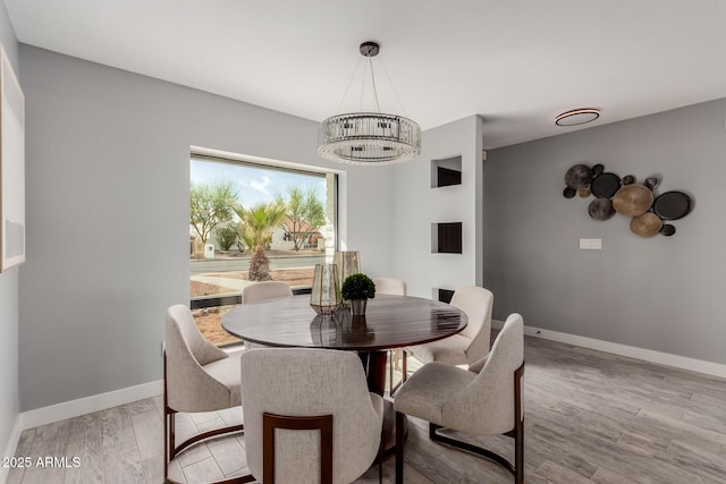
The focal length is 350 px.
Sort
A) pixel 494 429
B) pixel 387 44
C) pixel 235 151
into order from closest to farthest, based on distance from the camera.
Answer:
pixel 494 429 → pixel 387 44 → pixel 235 151

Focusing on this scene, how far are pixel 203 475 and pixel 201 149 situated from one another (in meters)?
2.43

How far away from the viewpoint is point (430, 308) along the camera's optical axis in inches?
88.2

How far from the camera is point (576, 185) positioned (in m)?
3.99

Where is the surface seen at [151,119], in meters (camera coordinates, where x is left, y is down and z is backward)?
(1.66, -0.96, -2.75)

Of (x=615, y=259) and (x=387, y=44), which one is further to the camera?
(x=615, y=259)

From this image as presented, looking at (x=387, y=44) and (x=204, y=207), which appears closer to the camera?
(x=387, y=44)

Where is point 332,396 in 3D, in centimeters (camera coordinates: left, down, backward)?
(10, 51, -116)

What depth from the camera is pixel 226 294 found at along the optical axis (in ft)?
11.1

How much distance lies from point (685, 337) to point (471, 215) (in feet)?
7.57

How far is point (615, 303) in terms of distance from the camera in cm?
379

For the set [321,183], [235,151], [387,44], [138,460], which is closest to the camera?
[138,460]

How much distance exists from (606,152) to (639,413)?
266 cm

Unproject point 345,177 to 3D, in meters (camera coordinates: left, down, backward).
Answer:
(0.20, -0.75, -4.08)

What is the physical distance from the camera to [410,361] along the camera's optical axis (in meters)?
3.53

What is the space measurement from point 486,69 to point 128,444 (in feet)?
11.2

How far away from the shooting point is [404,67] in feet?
8.45

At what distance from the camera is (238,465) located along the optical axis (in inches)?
74.5

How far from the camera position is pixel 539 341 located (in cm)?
421

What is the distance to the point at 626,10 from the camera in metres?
1.93

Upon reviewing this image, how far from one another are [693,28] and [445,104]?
170 centimetres

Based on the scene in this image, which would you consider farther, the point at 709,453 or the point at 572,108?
the point at 572,108

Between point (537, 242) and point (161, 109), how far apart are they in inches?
167
